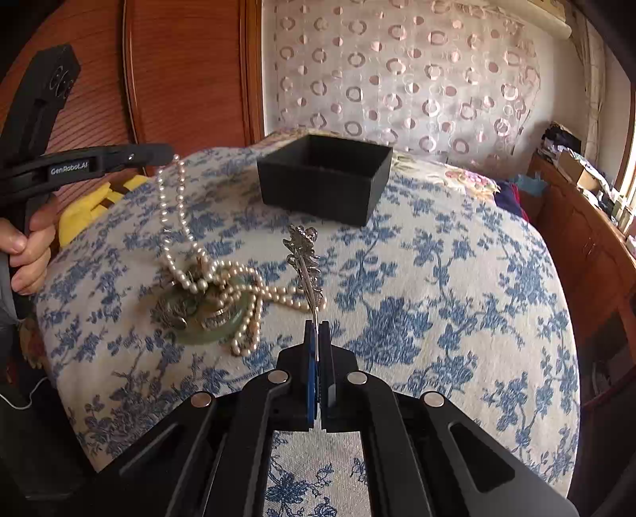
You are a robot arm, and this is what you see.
What's the additional depth of the spot at pixel [488, 324] compared with the spot at pixel [208, 383]?
A. 5cm
B. 3cm

B

What's the additional depth of the spot at pixel [292, 172] compared with the spot at pixel [125, 335]?
A. 5cm
B. 8cm
C. 14cm

B

What's the additional depth of the spot at pixel [239, 112] compared with the spot at pixel [131, 357]?
A. 98cm
B. 204cm

A

